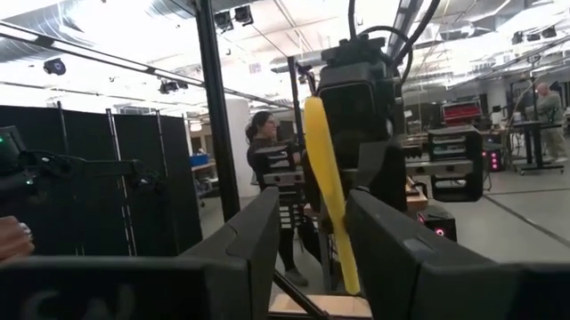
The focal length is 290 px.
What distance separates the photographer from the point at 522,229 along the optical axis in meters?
3.10

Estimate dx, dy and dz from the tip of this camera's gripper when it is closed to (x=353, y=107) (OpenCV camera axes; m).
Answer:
(0.051, -0.063, 0.140)

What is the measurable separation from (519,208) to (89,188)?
4.71 m

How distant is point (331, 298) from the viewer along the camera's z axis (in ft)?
2.74

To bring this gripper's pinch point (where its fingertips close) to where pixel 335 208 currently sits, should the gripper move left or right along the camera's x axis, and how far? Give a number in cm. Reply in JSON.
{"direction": "right", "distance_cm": 2.1}

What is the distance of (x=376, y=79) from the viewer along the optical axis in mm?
246

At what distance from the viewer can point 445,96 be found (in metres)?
4.68

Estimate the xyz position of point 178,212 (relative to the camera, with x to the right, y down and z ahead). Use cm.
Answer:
(-115.2, 59.2, 317.2)

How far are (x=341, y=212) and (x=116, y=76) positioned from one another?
5.10m

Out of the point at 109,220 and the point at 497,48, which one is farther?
the point at 497,48

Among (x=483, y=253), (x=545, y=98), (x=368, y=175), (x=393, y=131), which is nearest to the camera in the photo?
(x=368, y=175)

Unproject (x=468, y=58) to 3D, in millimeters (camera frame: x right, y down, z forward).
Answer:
(3013, -1626, 4599)

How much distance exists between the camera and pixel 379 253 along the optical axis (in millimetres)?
77

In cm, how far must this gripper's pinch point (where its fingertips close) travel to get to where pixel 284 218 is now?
213.9

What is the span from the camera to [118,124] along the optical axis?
8.185 ft

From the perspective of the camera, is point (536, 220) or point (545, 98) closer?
point (536, 220)

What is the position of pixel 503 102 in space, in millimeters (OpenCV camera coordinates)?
(3623, -917, 4656)

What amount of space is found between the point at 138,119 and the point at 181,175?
0.81 meters

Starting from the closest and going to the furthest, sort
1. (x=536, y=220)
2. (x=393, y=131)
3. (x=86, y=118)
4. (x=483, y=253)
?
(x=393, y=131) → (x=86, y=118) → (x=483, y=253) → (x=536, y=220)

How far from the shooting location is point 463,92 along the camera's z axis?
4.68 metres

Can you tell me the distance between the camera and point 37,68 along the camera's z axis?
12.356ft

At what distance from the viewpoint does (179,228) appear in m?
3.17

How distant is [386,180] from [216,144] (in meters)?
0.53

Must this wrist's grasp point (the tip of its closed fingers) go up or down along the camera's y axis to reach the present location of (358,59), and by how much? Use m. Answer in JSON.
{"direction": "up", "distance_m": 0.114}

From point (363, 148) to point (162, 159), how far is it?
308.0 cm

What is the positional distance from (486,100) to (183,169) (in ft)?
15.86
